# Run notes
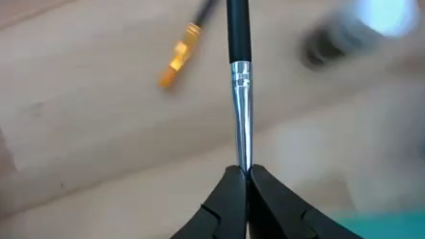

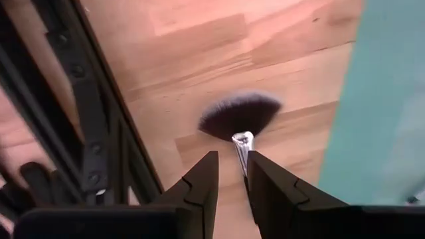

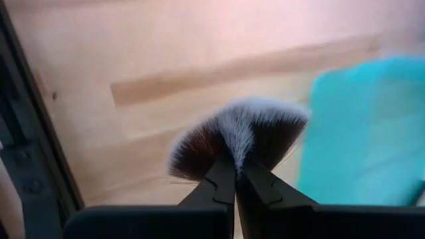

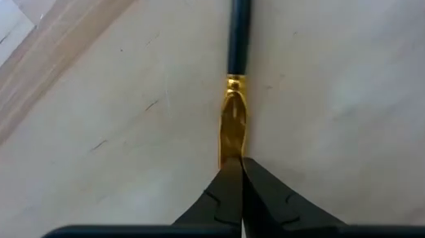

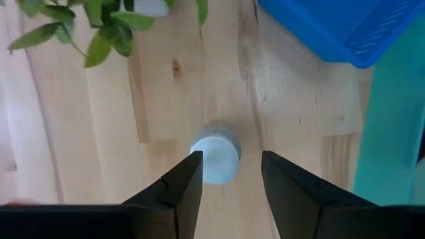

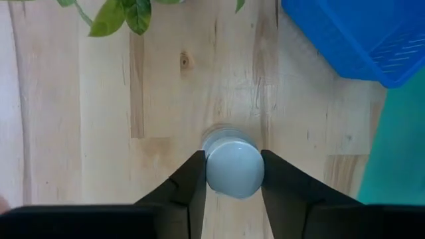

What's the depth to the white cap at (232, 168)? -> 92 mm
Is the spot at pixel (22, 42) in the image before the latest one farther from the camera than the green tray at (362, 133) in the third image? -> No
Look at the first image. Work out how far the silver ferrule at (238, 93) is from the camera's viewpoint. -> 101 mm
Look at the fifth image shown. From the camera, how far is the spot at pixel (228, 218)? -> 216 mm
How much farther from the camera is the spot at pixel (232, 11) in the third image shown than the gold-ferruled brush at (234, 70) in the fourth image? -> 64 mm
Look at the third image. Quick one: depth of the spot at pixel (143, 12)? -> 152 mm
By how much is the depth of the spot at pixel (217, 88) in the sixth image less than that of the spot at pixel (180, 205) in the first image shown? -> 70 mm
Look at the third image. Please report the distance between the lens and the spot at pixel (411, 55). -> 208 mm
